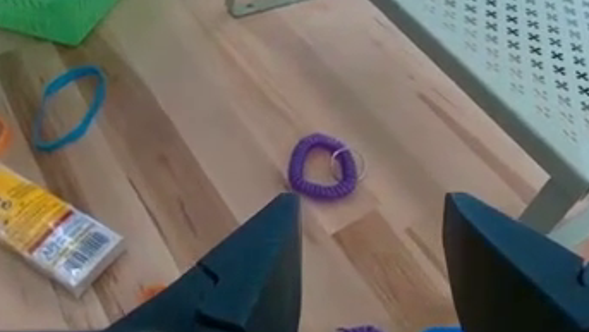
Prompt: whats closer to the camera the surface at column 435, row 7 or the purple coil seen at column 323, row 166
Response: The surface at column 435, row 7

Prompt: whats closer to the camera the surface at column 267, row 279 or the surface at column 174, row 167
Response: The surface at column 267, row 279

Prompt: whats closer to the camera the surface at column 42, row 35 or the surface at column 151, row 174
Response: The surface at column 151, row 174

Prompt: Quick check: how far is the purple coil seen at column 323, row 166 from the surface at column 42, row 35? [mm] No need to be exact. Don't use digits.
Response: Two hundred thirty-four millimetres

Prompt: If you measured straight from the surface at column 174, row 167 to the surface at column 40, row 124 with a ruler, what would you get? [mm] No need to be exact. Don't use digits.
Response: Ninety-five millimetres

